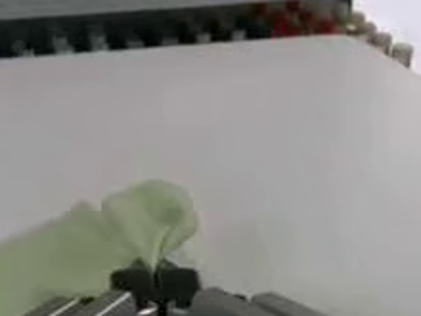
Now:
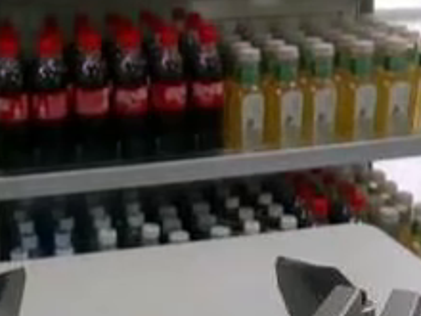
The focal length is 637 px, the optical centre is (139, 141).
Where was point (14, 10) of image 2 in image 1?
out of view
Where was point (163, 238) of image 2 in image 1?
hidden
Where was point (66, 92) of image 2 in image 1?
out of view
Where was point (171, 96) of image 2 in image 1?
out of view
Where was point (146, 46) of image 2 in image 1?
out of view
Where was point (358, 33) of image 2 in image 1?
out of view
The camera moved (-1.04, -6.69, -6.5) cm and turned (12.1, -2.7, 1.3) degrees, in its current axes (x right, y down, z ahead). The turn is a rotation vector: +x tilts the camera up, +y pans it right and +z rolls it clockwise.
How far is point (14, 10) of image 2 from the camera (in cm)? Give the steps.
In image 1: out of view, so can't triangulate
Depth ≈ 136.9 cm
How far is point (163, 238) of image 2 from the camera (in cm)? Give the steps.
In image 1: hidden, so can't triangulate
Depth ≈ 123.1 cm
